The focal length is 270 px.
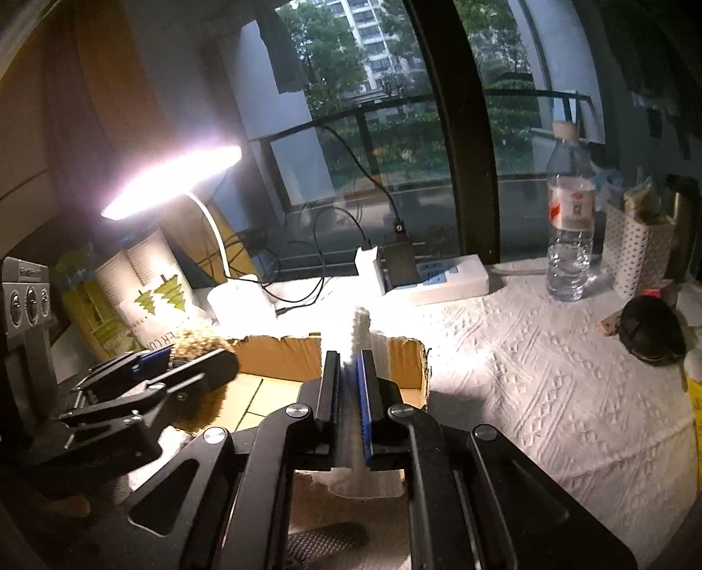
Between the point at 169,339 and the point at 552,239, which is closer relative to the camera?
the point at 552,239

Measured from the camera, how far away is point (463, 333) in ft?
0.97

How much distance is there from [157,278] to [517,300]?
20.69 inches

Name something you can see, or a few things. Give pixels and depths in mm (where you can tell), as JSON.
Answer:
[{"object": "white patterned cloth", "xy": [548, 394], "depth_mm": 190}, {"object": "pouch", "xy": [197, 346], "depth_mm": 132}, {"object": "power strip", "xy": [443, 276], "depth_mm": 362}, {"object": "folded white towel", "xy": [362, 333], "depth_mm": 139}, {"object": "water bottle", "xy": [570, 228]}, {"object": "black round case", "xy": [649, 329]}]

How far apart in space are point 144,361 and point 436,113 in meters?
0.51

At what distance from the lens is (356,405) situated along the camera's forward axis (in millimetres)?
102

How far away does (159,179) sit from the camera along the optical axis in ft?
0.62

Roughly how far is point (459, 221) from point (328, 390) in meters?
0.43

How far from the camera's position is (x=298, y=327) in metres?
0.40

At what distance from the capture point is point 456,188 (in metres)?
0.41

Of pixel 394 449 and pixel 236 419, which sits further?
pixel 236 419

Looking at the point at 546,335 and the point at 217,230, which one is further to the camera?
the point at 217,230

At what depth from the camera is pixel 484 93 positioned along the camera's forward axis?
0.948 feet

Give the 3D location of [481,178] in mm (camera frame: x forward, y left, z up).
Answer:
(366, -213, 171)

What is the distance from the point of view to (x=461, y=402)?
0.22 metres

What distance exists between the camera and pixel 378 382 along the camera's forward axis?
0.325 feet

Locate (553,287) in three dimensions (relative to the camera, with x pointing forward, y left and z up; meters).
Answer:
(0.281, -0.273, -0.001)

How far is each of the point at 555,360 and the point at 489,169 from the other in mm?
295
